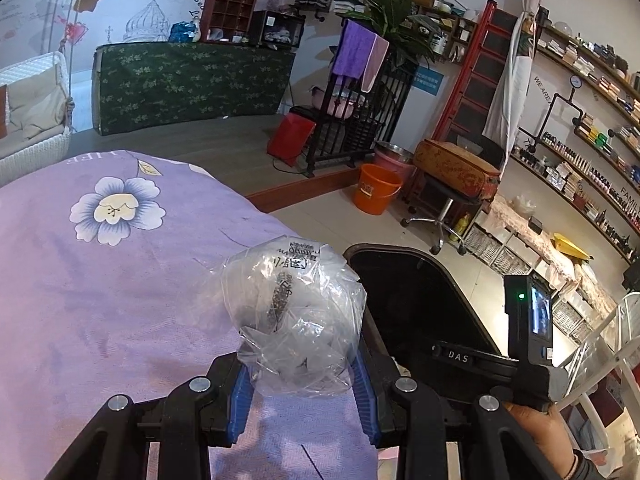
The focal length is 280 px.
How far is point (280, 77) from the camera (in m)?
2.42
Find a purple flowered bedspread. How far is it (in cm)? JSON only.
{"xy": [68, 277], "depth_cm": 22.3}
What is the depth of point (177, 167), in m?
0.40
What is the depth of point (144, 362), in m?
0.18
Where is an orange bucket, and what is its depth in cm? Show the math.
Location: (379, 185)
Opposite edges: (358, 182), (392, 198)
Size in the image = sqrt((392 - 358)**2 + (198 - 182)**2) = 38 px
Real size ~ 23.6 cm
Depth = focal length * real size / size in the image = 280 * 23.6 / 38 = 173.9 cm
